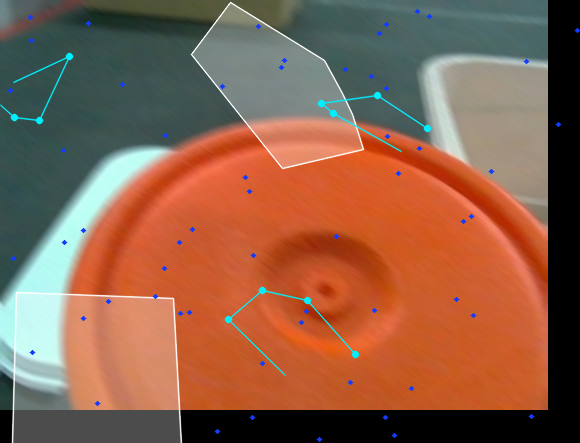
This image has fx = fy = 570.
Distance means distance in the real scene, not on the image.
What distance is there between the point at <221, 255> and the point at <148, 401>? 18 mm.
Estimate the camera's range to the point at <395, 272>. 66 mm.
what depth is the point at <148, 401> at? 61 mm.
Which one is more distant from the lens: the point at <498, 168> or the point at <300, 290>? The point at <498, 168>.
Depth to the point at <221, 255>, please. 64 mm.
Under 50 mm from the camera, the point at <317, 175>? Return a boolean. False
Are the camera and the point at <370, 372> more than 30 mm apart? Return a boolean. True
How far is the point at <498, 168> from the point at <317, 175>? 530 mm.
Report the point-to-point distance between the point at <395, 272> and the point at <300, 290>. 11 mm.
